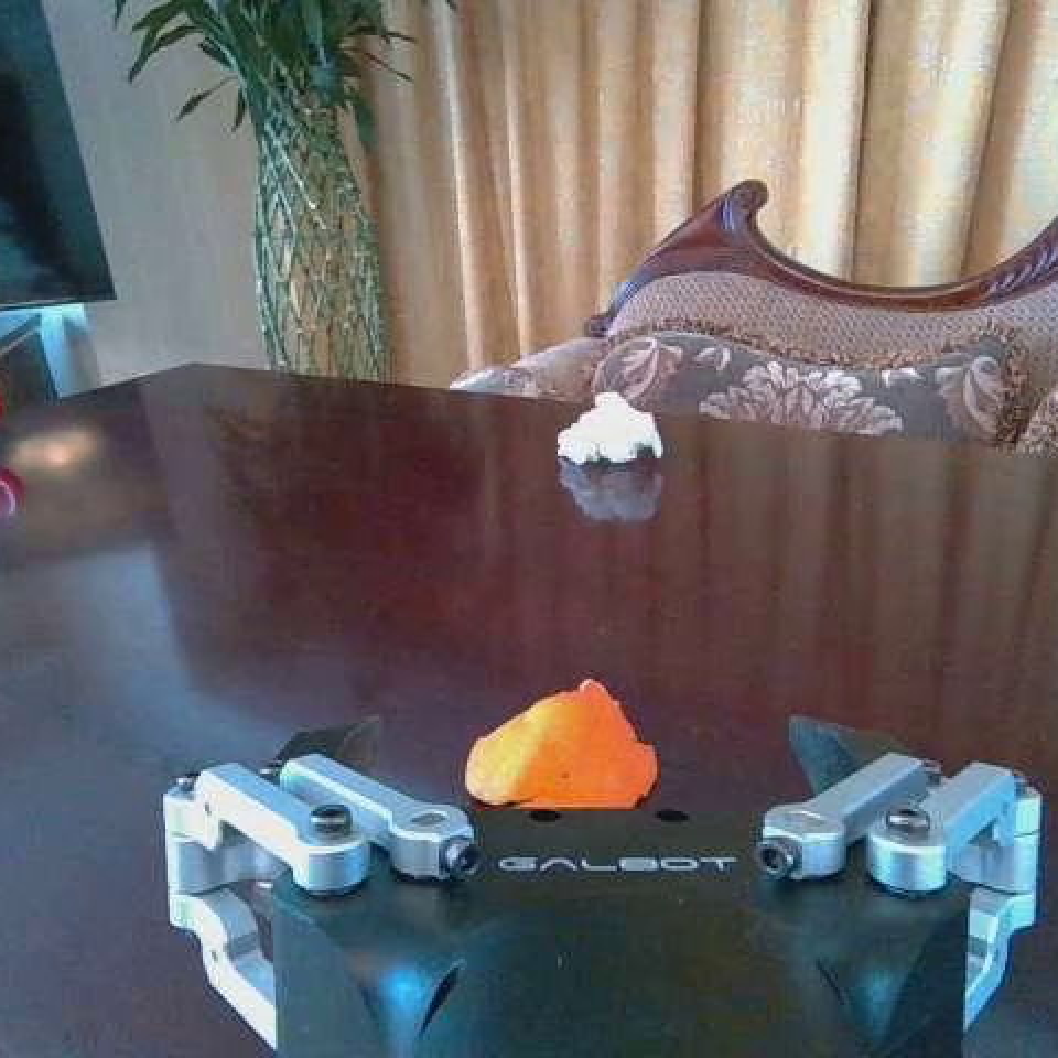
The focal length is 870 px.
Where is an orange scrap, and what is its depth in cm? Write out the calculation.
Pixel: (560, 752)
Edge pixels: (472, 745), (651, 745)
Size in pixels = 651 - 472 = 179 px
Actual size ≈ 4.8 cm
Depth = focal length * actual size / size in pixels = 870 * 4.8 / 179 = 23.3 cm
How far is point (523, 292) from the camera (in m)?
2.45
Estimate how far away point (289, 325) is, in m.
2.15
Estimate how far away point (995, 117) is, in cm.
179.9
